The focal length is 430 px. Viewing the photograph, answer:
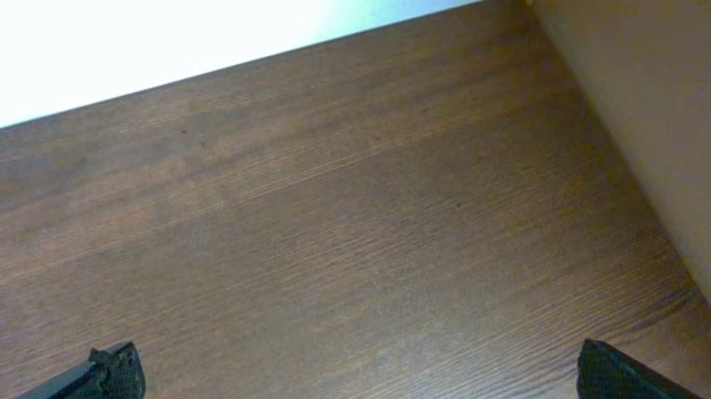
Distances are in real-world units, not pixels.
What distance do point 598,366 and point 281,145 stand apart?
0.389 meters

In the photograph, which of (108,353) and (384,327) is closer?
(108,353)

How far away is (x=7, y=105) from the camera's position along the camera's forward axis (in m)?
0.387

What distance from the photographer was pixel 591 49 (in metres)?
0.502

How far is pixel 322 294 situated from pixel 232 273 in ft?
0.281

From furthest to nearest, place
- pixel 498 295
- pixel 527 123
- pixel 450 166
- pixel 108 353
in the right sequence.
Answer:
pixel 527 123 > pixel 450 166 > pixel 498 295 > pixel 108 353

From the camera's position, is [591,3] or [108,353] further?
[591,3]

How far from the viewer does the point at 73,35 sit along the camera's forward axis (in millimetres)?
350

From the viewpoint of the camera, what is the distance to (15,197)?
1.280 ft

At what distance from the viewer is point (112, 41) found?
373 mm

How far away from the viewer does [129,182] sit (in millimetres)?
409

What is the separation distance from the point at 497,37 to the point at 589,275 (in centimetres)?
29.9

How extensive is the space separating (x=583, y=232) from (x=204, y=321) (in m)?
0.393

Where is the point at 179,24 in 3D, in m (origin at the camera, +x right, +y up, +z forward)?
(-0.158, 0.157, 0.387)

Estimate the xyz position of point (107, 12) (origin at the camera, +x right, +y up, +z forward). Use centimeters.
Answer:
(-19.9, 15.0, 34.4)

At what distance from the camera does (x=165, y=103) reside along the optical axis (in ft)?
1.450

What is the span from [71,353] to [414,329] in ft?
0.977

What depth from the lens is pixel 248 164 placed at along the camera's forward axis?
43.2 centimetres

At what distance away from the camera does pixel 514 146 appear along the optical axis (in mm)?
484

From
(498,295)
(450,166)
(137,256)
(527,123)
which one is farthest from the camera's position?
(527,123)

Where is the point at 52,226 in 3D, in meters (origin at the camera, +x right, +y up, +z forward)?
(-0.276, -0.025, 0.386)

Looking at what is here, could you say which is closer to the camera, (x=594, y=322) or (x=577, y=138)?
(x=594, y=322)

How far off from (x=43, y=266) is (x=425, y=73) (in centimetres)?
42.9
